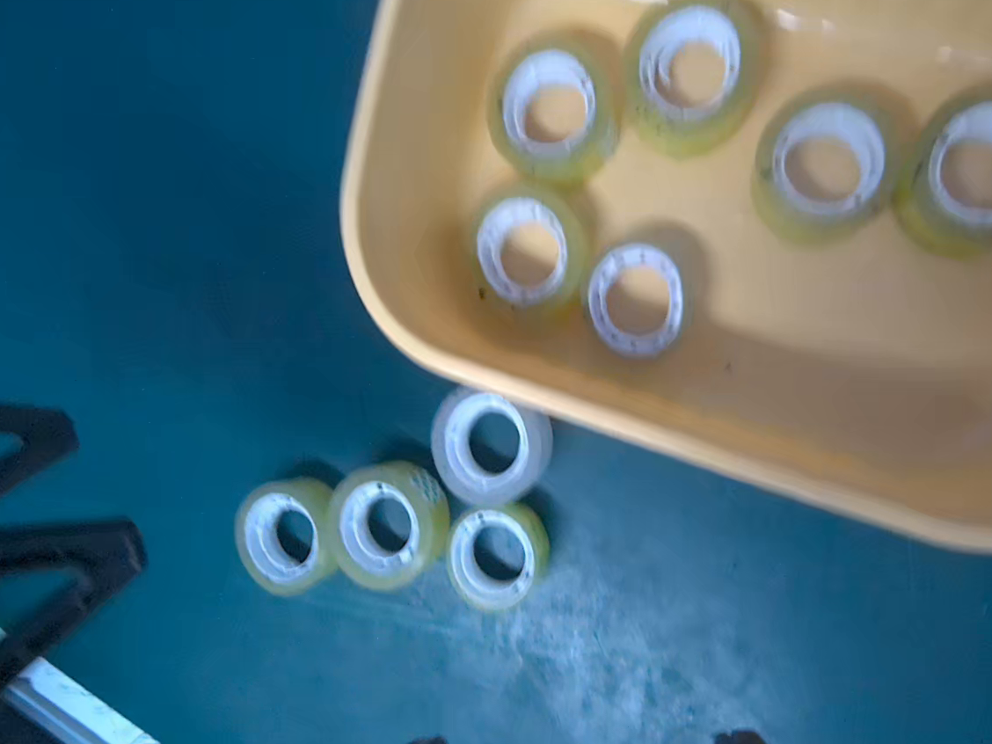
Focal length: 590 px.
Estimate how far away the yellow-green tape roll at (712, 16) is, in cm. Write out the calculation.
Actual span: about 4.8 cm
Opposite edges: (625, 72), (761, 72)
Span in the image = 761 - 625 = 136 px
Distance = focal length * actual span / span in the image = 590 * 4.8 / 136 = 20.8 cm
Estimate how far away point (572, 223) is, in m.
0.23
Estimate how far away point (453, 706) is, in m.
0.27
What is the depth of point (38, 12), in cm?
29.2
